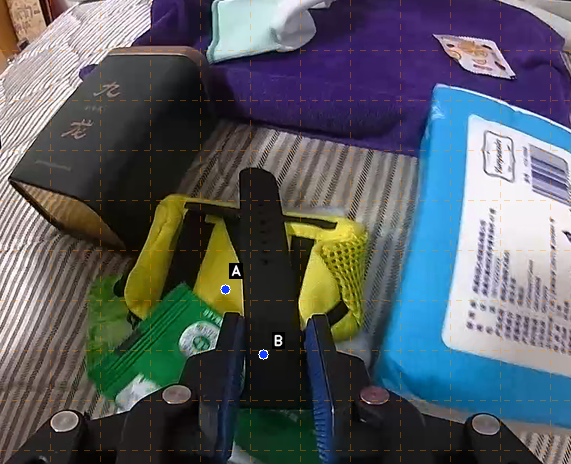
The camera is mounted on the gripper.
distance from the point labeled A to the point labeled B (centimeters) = 4.3
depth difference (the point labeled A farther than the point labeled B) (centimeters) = 3.5
